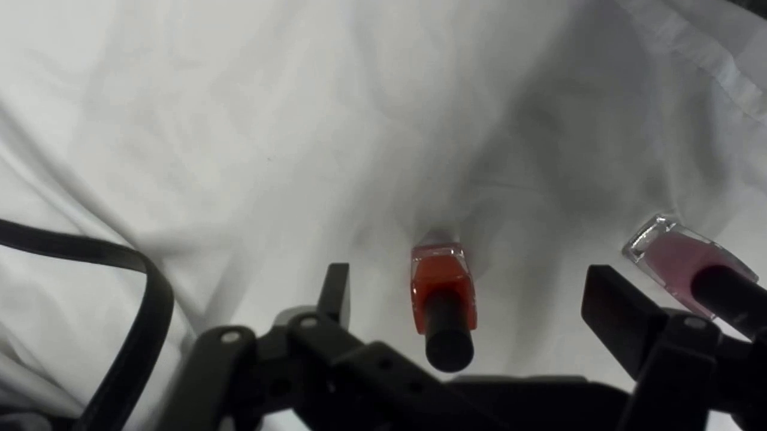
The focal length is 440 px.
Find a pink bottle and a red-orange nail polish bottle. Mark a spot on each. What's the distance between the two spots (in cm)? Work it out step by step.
Pink bottle: at (683, 264), depth ≈ 18.3 cm
Red-orange nail polish bottle: at (443, 273), depth ≈ 19.5 cm
Gap across the image ≈ 9.9 cm
Depth gap = 19.5 - 18.3 = 1.2 cm
Distance = sqrt(gap across the image^2 + depth gap^2) = sqrt(9.9^2 + 1.2^2) = 10.0 cm
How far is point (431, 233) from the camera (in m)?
0.226
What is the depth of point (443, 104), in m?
0.209
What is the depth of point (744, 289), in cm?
16.4
